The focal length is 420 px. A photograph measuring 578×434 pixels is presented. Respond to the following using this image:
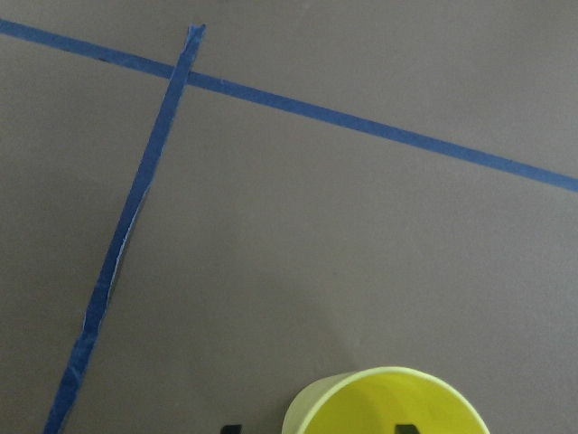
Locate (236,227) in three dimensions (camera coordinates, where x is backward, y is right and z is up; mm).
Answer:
(-240, -30, -5)

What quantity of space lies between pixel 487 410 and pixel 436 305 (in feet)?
0.206

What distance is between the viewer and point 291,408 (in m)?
0.213

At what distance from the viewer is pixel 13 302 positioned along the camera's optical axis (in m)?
0.212

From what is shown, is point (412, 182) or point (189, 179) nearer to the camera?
point (189, 179)

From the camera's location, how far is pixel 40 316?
21.2 centimetres

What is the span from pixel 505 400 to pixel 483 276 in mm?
70

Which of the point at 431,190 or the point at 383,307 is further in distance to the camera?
the point at 431,190

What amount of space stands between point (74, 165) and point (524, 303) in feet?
0.905

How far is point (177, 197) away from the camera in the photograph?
24.0 cm

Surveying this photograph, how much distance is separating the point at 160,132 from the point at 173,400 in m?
0.148

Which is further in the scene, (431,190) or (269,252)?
(431,190)

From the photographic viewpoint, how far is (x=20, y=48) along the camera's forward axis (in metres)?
0.250

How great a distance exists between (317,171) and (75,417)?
18.2cm

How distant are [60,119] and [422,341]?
0.243 m

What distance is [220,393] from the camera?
8.49 inches

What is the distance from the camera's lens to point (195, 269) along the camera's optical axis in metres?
0.230

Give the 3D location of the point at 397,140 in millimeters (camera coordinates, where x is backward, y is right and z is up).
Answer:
(-272, 70, 51)

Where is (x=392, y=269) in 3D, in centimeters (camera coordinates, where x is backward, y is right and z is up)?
(-24.7, 6.1, -3.0)

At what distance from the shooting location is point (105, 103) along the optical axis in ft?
0.815

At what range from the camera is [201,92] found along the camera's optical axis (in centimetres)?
26.0
